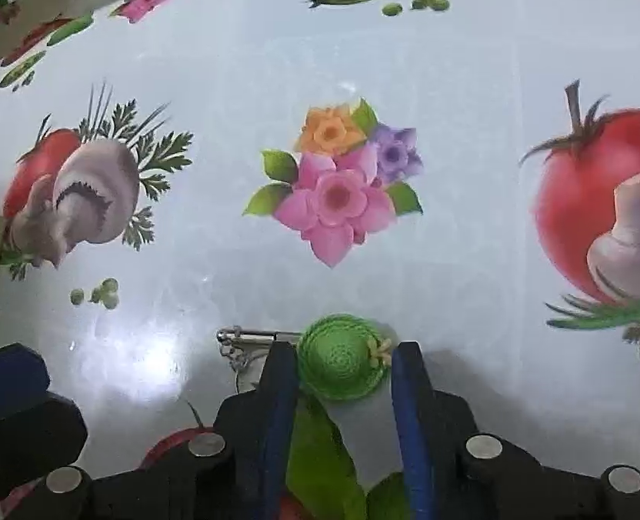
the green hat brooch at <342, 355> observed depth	12.9cm
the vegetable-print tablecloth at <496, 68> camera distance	14.2cm
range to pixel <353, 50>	16.1cm
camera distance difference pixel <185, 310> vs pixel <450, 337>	2.7cm
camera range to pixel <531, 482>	6.7cm
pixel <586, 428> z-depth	10.5cm
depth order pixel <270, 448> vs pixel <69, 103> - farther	pixel <69, 103>
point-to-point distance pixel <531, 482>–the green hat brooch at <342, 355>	7.0cm
